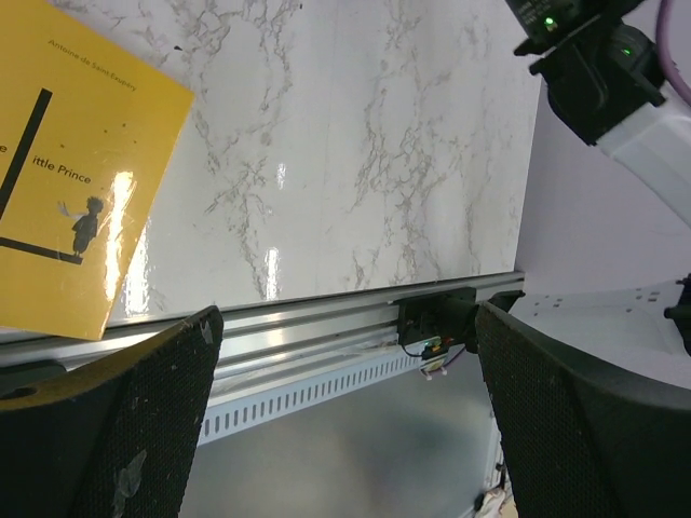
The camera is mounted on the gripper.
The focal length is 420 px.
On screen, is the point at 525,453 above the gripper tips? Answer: no
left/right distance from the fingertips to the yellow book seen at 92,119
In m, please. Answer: left by 0.186 metres
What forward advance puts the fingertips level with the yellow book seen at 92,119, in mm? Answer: about 191 millimetres
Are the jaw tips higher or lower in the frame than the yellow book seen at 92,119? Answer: lower
